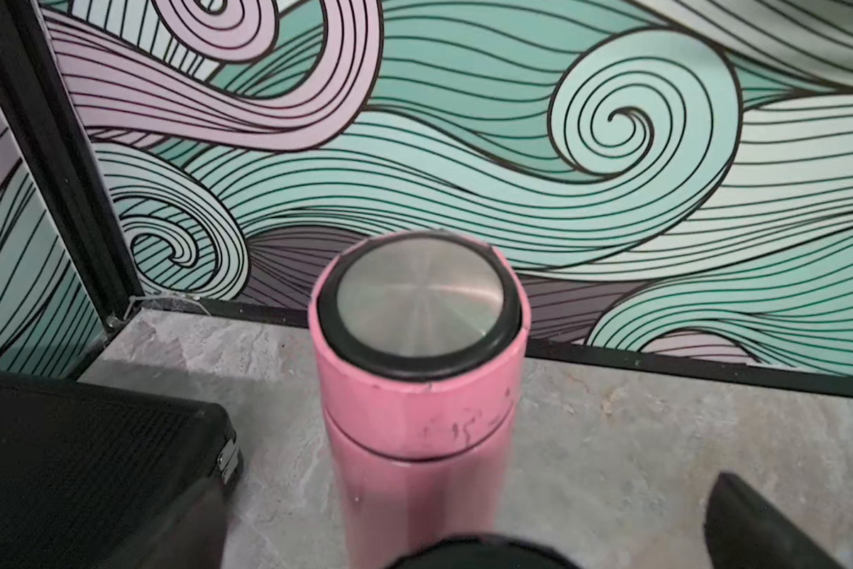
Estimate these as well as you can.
How wide is the lid @ x=420, y=307 where the fingers would close on it? Give it in centimetres. Just the number. -> 5.7
